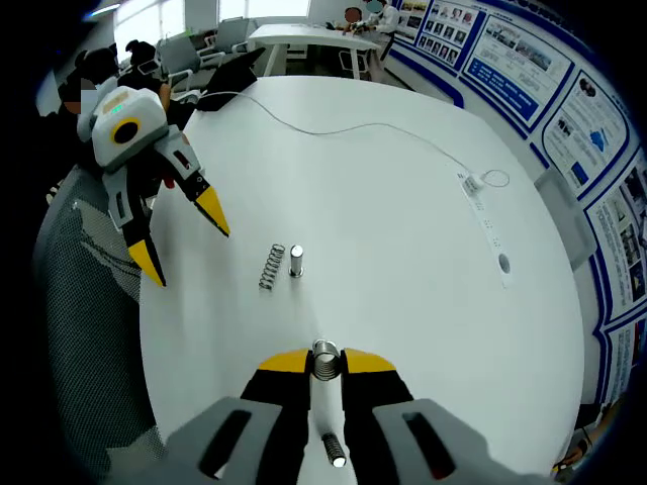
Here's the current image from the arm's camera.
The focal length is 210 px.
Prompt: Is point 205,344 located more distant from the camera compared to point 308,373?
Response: yep

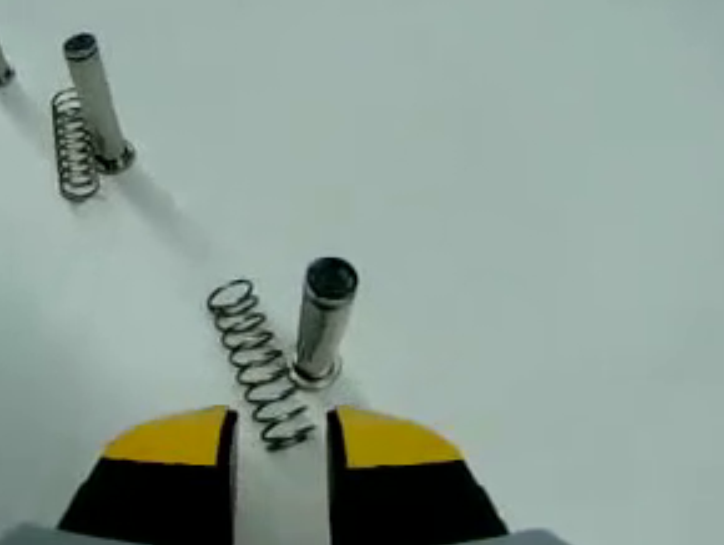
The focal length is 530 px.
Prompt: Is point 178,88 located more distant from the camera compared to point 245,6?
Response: nope

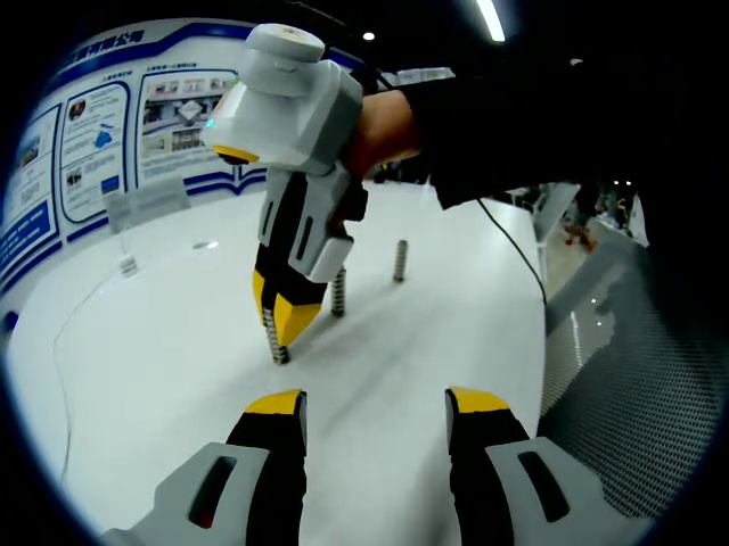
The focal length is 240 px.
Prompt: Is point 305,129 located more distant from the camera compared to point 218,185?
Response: nope

